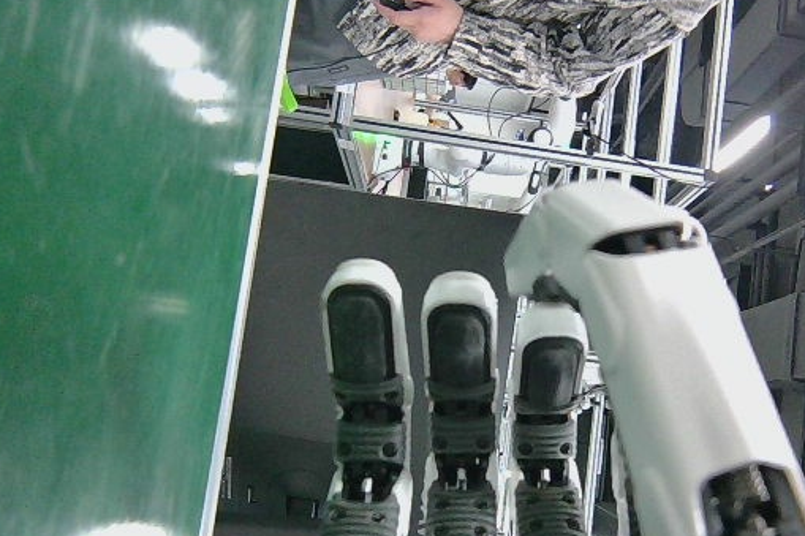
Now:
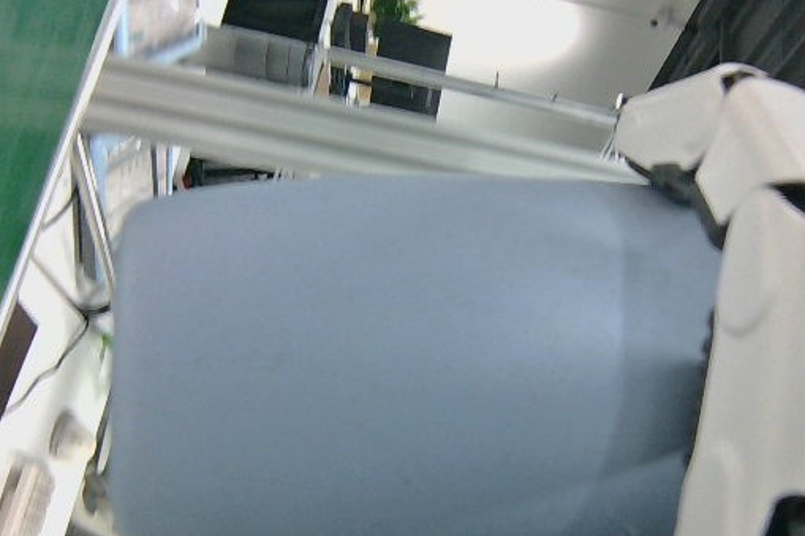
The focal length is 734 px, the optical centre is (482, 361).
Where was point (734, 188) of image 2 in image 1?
moved
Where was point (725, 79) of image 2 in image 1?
moved
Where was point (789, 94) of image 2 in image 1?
moved
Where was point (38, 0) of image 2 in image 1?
out of view
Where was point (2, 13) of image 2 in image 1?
out of view
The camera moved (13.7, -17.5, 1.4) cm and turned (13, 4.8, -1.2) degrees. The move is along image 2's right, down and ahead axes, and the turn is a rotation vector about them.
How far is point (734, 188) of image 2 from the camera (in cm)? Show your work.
In image 1: it moved, so can't triangulate
Estimated depth ~ 8.5 cm
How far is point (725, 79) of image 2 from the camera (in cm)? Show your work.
In image 1: it moved, so can't triangulate
Estimated depth ~ 9.2 cm
